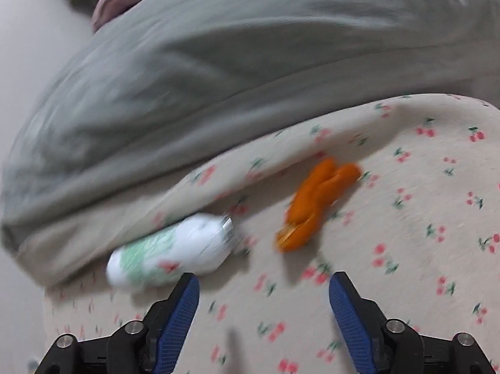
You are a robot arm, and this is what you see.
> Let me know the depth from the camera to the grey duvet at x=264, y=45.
13.1 centimeters
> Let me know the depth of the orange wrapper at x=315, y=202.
14.4 centimeters
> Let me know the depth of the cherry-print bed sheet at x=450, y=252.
11.9 centimeters
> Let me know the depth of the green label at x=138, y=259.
15.3 centimeters
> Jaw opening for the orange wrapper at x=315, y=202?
2.1 centimeters
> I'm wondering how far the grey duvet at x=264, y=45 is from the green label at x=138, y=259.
15.8 centimeters
